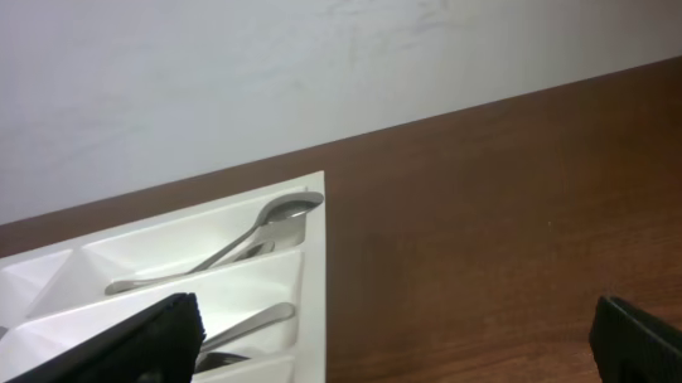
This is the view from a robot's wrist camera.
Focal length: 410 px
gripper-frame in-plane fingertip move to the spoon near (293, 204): Left: 97mm and down: 127mm.
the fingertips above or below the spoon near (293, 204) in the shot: Below.
